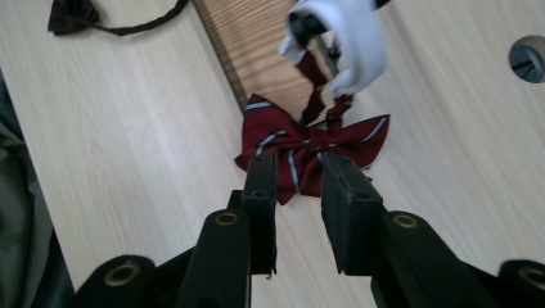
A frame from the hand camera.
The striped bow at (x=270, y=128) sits 24.8 cm from the camera.
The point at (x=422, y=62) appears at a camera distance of 28.1 cm.
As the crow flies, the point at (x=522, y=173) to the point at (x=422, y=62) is 14.3 cm.
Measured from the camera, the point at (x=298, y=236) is 27.5 cm away.
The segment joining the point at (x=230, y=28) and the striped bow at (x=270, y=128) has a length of 12.1 cm.
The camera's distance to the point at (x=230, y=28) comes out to 28.7 cm.
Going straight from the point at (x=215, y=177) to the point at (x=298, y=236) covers 10.2 cm.
